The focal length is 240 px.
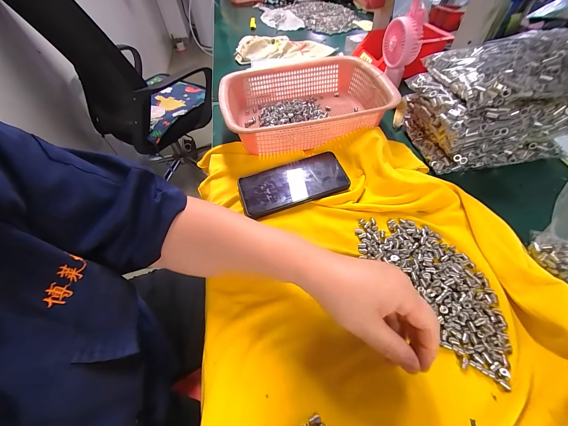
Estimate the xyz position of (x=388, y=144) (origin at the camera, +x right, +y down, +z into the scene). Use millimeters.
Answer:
(180, -117, 412)

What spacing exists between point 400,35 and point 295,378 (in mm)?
551

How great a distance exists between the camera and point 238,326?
261 mm

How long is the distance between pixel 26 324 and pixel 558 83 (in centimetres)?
57.0

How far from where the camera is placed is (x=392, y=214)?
34.6cm

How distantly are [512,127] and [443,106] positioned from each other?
0.086 m

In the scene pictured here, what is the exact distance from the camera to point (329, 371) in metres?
0.236

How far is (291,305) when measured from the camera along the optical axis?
276mm

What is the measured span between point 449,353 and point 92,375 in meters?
0.316

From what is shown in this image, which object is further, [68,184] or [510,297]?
[510,297]

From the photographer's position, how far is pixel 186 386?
0.473 meters

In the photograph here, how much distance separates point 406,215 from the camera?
0.344m

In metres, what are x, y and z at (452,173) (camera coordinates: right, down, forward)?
(0.280, -0.065, 0.399)

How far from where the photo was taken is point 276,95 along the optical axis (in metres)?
0.532

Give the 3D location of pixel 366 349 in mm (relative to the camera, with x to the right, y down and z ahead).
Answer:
(84, 138, 244)

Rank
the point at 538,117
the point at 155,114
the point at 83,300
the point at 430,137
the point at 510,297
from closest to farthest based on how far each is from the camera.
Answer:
1. the point at 83,300
2. the point at 510,297
3. the point at 538,117
4. the point at 430,137
5. the point at 155,114

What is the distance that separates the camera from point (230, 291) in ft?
0.938

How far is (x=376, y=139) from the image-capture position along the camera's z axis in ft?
1.217

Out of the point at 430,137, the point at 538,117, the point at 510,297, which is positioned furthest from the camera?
the point at 430,137

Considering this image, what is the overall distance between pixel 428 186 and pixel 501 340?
0.192 meters

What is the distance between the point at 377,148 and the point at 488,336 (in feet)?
0.866

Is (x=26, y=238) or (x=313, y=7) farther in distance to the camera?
(x=313, y=7)

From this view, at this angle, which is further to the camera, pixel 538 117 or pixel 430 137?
pixel 430 137
